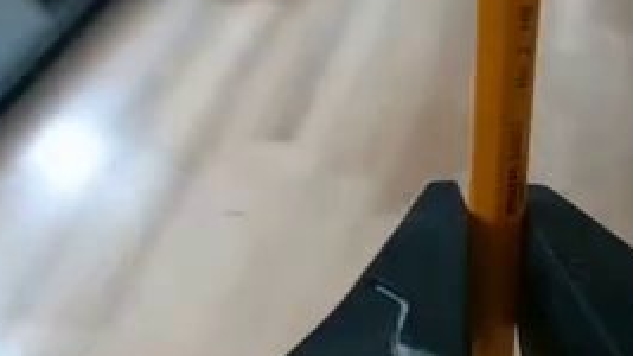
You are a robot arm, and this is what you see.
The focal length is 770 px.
### Compare the depth of point (423, 309) and point (321, 89); which is closer to the camera?
Between point (423, 309) and point (321, 89), the one that comes first in depth is point (423, 309).

### How far is point (91, 24) from the orange pencil @ (510, 15)?
A string stretched from point (91, 24) to the orange pencil @ (510, 15) would measure 20.0 inches.

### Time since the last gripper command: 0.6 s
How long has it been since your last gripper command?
It has been 0.6 seconds since my last gripper command.

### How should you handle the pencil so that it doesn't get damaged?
Hold it firmly enough that it doesn't slip, but avoid squeezing or bending it so hard that it snaps.

### what is the distance from camera to point (169, 91) minus the distance to point (107, 224)
Along the optical axis, point (169, 91) is offset behind point (107, 224) by 2.9 inches.

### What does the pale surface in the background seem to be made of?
It seems to be made of wood or a wood-look laminate.

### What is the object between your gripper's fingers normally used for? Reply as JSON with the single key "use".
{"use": "writing and drawing"}

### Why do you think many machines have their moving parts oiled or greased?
Oil or grease reduces friction, so the parts move smoothly and wear out more slowly.

### At what distance from the camera does the orange pencil @ (510, 15) appear?
The distance between the lens and the orange pencil @ (510, 15) is 3.2 inches.

